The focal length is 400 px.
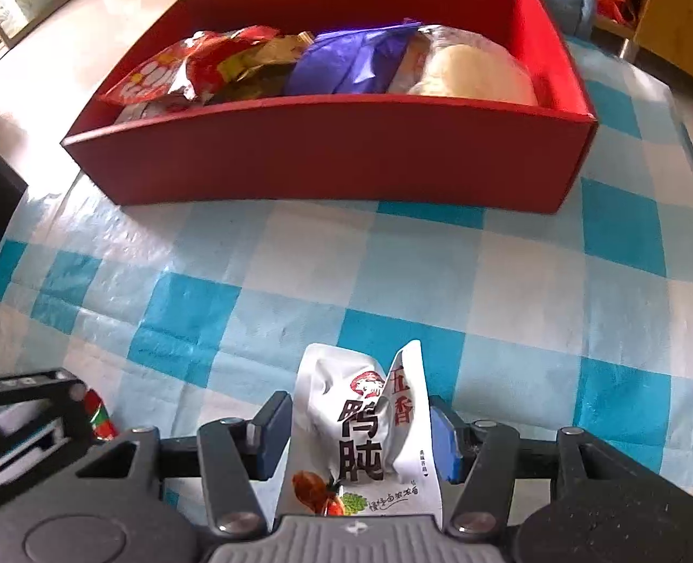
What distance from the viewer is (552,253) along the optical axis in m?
0.18

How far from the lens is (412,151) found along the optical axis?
17.4 centimetres

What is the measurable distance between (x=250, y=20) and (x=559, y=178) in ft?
0.89

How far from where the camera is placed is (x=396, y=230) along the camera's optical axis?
20.2 centimetres

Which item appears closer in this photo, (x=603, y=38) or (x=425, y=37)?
(x=425, y=37)

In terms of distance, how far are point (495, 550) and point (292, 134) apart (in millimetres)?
174

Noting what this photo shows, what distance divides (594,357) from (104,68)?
4.451ft

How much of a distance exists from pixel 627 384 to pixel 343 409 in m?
0.14

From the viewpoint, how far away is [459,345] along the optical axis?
0.566 ft

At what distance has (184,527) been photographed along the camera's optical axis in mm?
49

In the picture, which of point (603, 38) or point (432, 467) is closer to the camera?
point (432, 467)

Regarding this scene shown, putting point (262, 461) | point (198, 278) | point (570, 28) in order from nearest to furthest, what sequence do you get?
point (262, 461), point (198, 278), point (570, 28)

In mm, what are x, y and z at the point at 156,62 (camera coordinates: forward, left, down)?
(203, 117, -137)

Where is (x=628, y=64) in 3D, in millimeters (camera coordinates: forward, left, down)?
(249, -243, -196)

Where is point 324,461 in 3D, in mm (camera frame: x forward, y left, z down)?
(131, 8, 63)

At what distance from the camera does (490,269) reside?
0.19 meters

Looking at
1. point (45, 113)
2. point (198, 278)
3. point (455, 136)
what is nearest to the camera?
point (455, 136)

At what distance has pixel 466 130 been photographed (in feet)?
0.52

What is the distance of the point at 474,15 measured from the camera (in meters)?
0.25

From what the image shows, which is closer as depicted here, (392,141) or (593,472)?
(593,472)

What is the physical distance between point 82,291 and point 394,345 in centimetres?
19.8

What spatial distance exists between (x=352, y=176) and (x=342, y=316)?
0.07 meters

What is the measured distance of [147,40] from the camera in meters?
0.24
